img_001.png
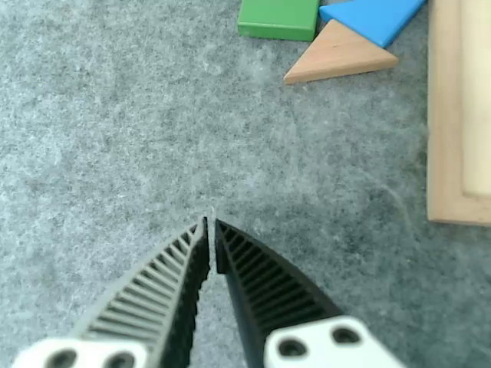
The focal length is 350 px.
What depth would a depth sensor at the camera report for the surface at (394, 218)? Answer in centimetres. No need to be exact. Around 9 cm
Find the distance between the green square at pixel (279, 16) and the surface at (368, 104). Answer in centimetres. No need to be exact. Around 3 cm
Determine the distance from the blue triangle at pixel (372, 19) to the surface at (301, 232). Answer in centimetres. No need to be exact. Around 6 cm
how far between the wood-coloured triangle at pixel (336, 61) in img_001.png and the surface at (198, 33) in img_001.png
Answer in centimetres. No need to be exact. Around 4 cm
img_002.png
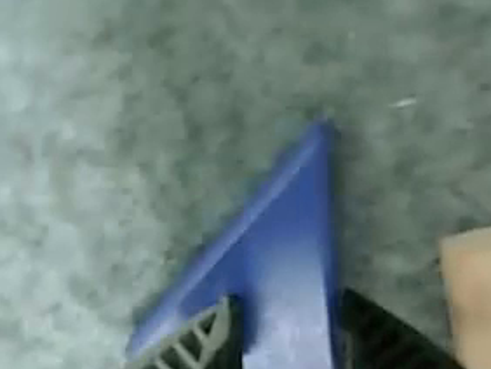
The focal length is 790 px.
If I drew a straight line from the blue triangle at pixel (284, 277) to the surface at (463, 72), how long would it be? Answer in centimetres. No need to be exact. Around 4 cm
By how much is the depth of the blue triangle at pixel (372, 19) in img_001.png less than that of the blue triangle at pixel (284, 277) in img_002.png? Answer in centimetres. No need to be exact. 2 cm
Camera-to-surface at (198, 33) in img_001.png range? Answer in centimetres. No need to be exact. Around 10 cm
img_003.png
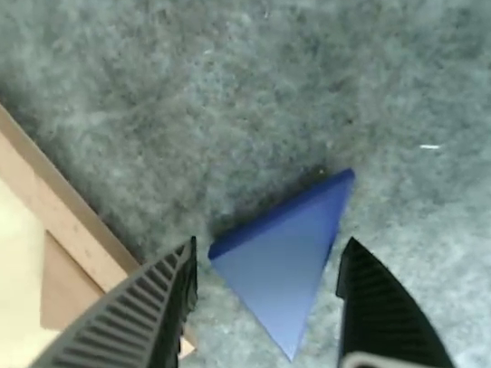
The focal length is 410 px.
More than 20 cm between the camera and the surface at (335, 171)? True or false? False
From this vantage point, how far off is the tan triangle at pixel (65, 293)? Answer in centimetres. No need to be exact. Around 12 cm
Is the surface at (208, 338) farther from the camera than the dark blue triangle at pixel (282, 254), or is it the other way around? The surface at (208, 338)
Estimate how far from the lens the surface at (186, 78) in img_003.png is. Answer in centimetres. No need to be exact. Around 10 cm
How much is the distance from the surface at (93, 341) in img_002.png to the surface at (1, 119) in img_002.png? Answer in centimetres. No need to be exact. Around 4 cm
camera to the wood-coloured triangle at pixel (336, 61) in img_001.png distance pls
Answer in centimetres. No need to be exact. Around 9 cm
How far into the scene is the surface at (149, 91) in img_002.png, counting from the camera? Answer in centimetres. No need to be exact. Around 12 cm
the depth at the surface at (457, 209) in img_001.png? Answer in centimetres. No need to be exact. Around 8 cm
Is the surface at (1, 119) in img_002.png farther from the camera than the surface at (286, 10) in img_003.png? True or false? True
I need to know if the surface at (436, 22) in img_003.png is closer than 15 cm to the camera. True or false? True
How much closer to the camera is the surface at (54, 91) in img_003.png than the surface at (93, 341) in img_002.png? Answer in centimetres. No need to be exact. 3 cm
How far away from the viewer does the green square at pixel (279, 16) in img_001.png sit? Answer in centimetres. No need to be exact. Around 10 cm
